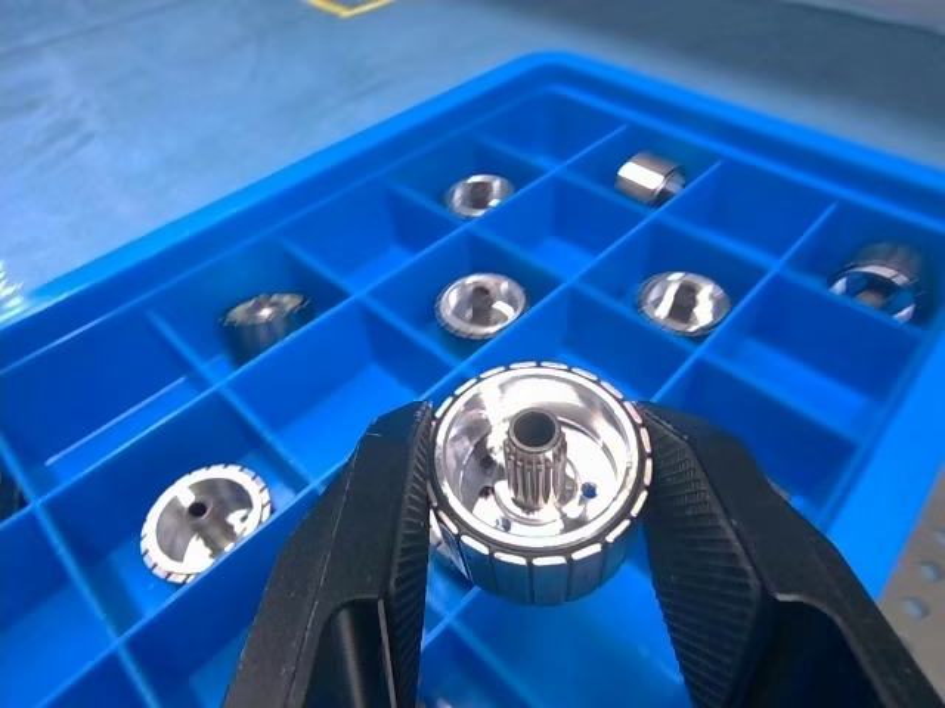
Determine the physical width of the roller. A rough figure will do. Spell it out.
three centimetres
